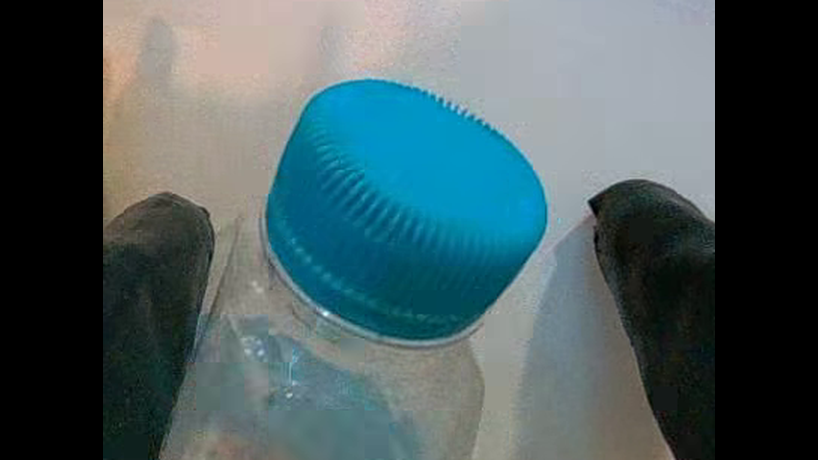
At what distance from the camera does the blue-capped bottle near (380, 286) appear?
68 mm.

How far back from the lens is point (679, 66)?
98 mm.

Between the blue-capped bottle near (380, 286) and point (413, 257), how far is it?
6 mm.

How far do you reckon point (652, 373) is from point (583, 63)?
52 mm.

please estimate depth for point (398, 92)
79 mm.

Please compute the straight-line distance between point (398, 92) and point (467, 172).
16 mm.

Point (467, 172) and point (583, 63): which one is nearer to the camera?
Point (467, 172).

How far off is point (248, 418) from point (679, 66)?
84 mm.

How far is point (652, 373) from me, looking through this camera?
88 mm.

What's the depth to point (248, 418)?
81 mm.

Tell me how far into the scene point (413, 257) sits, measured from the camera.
66 mm.

